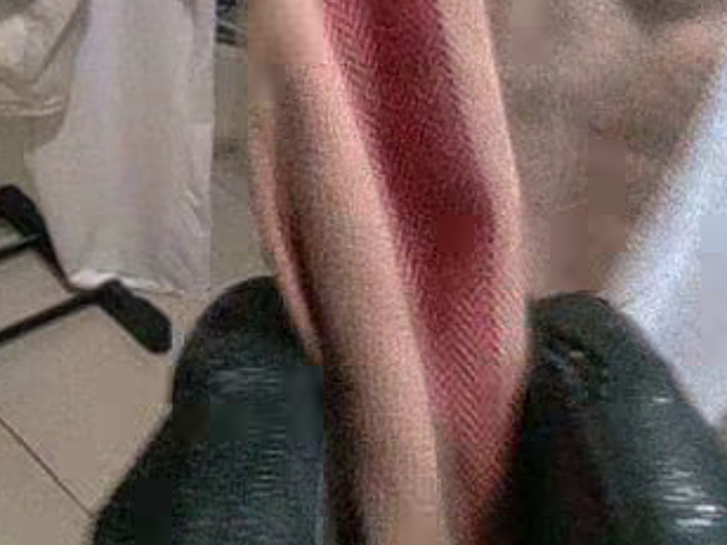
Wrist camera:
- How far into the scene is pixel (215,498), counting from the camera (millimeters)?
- 61 millimeters
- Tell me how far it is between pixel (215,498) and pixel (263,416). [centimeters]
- 0.8 centimeters
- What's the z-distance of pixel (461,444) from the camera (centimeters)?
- 7.5 centimeters
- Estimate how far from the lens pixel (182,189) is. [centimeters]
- 112.8 centimeters
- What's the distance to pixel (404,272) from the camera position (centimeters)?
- 7.4 centimeters
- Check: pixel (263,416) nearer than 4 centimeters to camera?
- no
